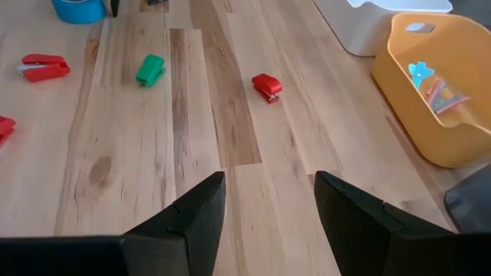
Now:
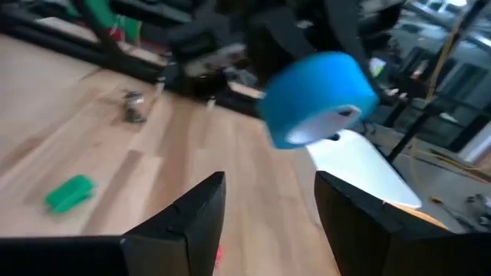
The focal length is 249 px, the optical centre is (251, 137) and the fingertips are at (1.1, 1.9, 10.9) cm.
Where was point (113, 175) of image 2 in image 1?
[169, 52]
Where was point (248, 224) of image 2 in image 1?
[293, 66]
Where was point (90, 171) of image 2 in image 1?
[151, 52]
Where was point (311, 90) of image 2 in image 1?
out of view
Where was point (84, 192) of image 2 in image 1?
[160, 66]
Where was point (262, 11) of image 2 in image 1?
out of view
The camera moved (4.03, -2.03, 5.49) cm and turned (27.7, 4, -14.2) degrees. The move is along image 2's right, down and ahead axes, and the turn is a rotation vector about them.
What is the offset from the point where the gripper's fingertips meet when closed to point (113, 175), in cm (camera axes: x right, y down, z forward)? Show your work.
Same point in image 1: (169, 52)
Lens distortion: small
Corrected for the turn = (169, 52) rotated by (-27.7, -4, 14.2) degrees = (163, 155)
Parallax in x = 163 - 113 = 50 px
Pixels from centre = 163 - 251 = -88 px
Depth = (focal length · move right - pixels from centre · move ahead) / parallax = (249 · 4.03 - (-88) · 5.49) / 50 = (1003.47 - (-483.12)) / 50 = 1486.59 / 50 = 29.7 cm
Right of the camera ≈ -16.7 cm
Down from the camera ≈ 4.5 cm
Offset = (right, down, depth) - fingertips = (-16.7, 4.5, 29.7) - (1.1, 1.9, 10.9) = (-17.8, 2.6, 18.8) cm
Is that point where the fingertips would close? no
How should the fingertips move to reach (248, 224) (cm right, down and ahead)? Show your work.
Same point in image 1: (293, 66)
Lens distortion: small
Corrected for the turn = (293, 66) rotated by (-27.7, -4, 14.2) degrees = (276, 198)
Parallax in x = 276 - 248 = 28 px
Pixels from centre = 276 - 251 = 25 px
Depth = (focal length · move right - pixels from centre · move ahead) / parallax = (249 · 4.03 - 25 · 5.49) / 28 = (1003.47 - 137.25) / 28 = 866.22 / 28 = 30.9 cm
Right of the camera = (x - centre x) · depth / focal length = (248 - 251) · 30.9 / 249 = -0.4 cm
Down from the camera = (y - centre y) · depth / focal length = (224 - 137) · 30.9 / 249 = 10.8 cm
Offset = (right, down, depth) - fingertips = (-0.4, 10.8, 30.9) - (1.1, 1.9, 10.9) = (-1.5, 8.9, 20.0) cm
Is that point where the fingertips would close? no
